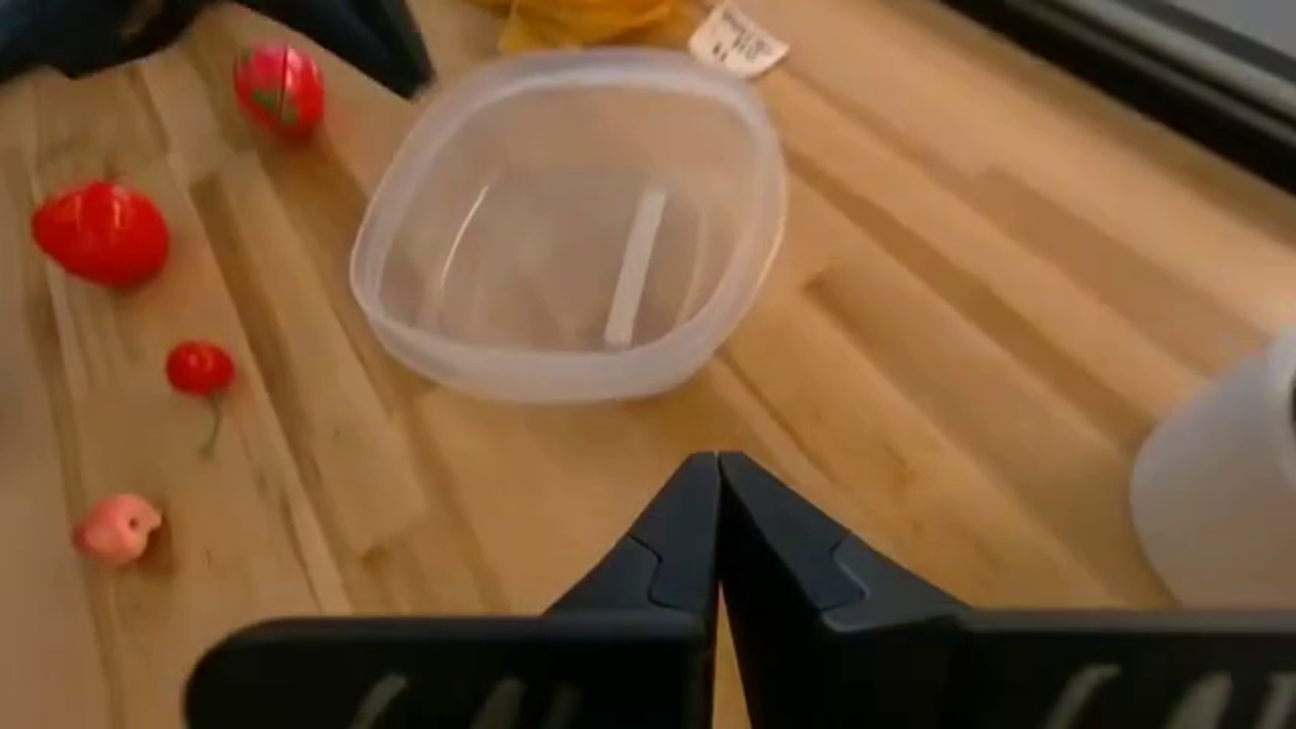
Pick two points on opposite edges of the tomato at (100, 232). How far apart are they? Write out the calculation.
True span ≈ 5.2 cm
Edges: (85, 279), (117, 184)
Span in pixels = sqrt((117 - 85)^2 + (279 - 184)^2) = 100 px
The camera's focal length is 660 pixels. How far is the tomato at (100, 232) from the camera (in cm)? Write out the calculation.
Distance = focal length * true span / span in pixels = 660 * 5.2 / 100 = 34.3 cm
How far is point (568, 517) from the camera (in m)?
0.257
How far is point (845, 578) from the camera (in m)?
0.064
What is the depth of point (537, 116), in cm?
36.1
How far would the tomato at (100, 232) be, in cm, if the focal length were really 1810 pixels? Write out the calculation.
Distance = focal length * true span / span in pixels = 1810 * 5.2 / 100 = 94.1 cm
